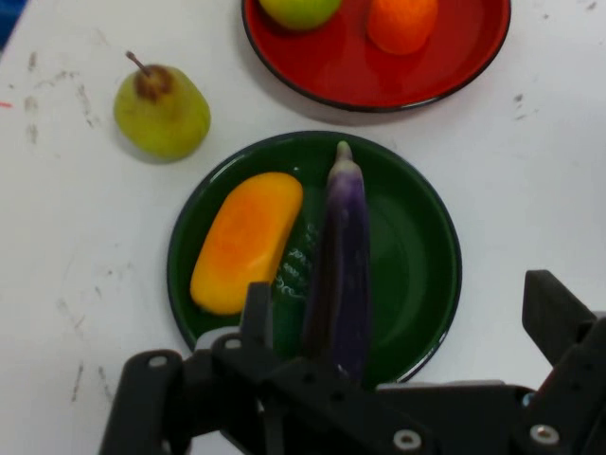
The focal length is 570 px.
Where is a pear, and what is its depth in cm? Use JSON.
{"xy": [162, 109], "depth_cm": 44.3}
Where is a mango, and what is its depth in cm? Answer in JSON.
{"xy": [245, 243], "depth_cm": 42.0}
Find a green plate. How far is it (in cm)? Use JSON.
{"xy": [417, 237], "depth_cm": 45.9}
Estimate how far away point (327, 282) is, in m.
0.415
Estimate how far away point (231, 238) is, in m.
0.421
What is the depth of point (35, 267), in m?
0.469
